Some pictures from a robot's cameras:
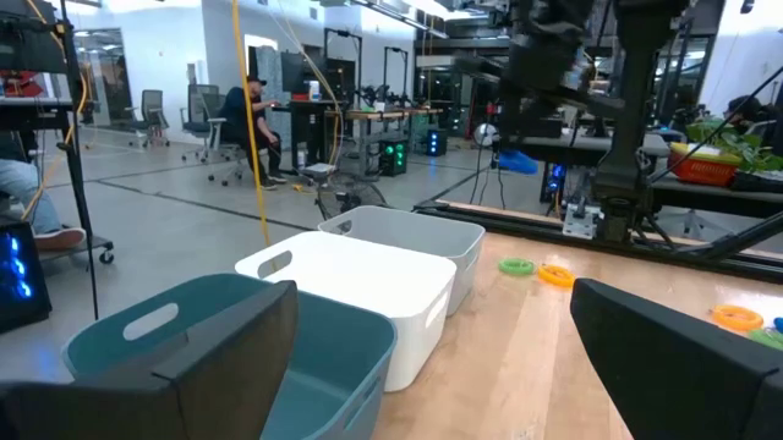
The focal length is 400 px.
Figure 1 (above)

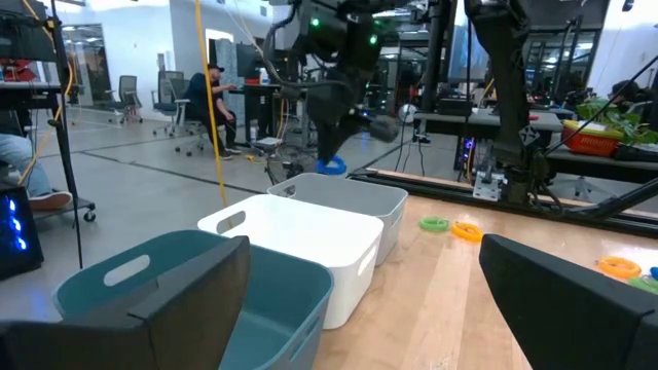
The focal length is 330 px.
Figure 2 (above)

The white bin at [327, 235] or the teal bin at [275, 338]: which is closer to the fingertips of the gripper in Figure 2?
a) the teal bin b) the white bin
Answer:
a)
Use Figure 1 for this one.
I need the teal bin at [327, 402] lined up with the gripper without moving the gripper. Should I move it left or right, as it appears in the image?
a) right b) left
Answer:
a)
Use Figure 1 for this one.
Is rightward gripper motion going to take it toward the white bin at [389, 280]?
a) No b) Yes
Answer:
a)
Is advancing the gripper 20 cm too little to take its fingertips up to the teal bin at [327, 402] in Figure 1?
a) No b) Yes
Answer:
a)
